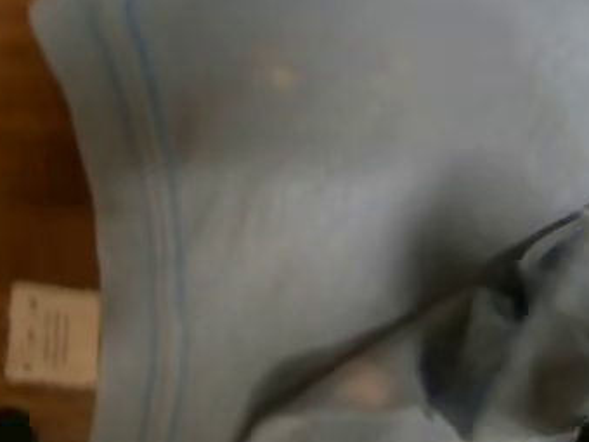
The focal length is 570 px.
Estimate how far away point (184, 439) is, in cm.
15.6
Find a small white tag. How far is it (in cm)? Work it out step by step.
Pixel: (54, 311)
Endpoints: (49, 383), (58, 286)
Apparent span = sqrt((58 - 49)^2 + (383 - 286)^2) = 97 px
Real span: about 2.7 cm
Depth = focal length * real span / apparent span = 570 * 2.7 / 97 = 15.9 cm
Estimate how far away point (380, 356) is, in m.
0.157
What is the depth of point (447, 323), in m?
0.156
